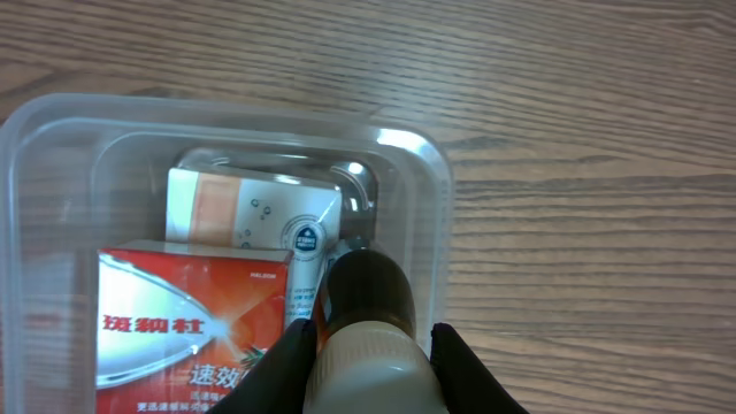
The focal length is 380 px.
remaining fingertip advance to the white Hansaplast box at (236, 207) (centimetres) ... 7.6
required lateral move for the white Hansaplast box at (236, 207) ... left
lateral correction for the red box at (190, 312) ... left
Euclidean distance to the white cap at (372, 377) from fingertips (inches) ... 1.0
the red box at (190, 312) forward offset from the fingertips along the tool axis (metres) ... 0.040
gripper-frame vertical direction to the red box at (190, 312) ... down
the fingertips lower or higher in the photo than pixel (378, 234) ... lower
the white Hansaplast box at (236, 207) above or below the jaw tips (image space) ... above
